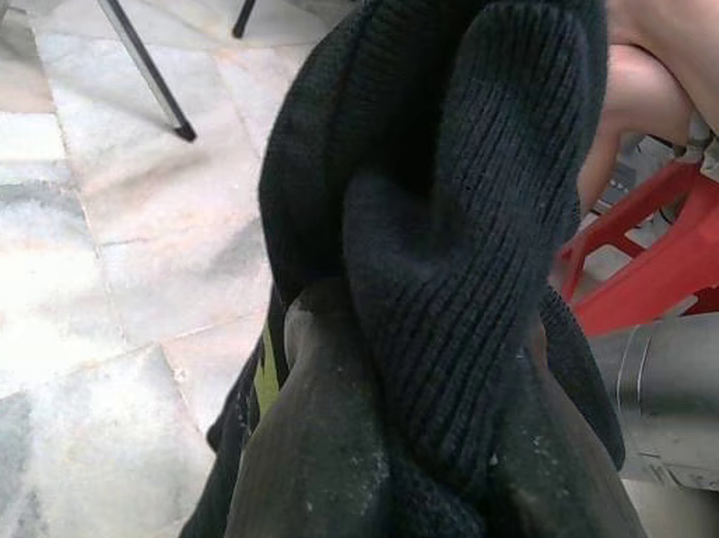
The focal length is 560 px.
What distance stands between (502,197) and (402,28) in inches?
1.04

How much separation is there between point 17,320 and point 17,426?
6.10 inches

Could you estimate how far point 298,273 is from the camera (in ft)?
0.303

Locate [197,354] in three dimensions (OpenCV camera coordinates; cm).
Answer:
(-24.2, 12.9, 83.7)

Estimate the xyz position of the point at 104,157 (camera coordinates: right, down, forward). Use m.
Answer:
(-0.444, -0.194, 0.979)

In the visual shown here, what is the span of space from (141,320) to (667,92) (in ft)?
2.567

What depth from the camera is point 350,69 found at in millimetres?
75

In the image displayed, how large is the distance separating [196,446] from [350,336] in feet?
2.528

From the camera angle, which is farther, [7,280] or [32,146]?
[32,146]

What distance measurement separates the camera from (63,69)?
1.060 metres

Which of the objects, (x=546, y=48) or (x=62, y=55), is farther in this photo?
(x=62, y=55)

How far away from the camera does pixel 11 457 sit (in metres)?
0.692

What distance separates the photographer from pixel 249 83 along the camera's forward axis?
3.887 feet

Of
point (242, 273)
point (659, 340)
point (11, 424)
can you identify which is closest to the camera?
point (659, 340)

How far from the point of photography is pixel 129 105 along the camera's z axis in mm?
1058

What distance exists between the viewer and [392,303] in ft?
0.198

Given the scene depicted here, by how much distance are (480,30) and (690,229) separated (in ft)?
2.491

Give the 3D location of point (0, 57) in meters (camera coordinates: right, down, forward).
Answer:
(-0.658, -0.387, 1.033)

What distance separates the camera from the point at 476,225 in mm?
60

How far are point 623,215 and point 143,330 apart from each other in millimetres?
824

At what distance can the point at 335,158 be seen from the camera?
0.082 metres

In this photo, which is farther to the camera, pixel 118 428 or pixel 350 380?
pixel 118 428

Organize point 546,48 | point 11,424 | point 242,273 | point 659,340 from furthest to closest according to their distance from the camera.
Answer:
point 242,273
point 11,424
point 659,340
point 546,48
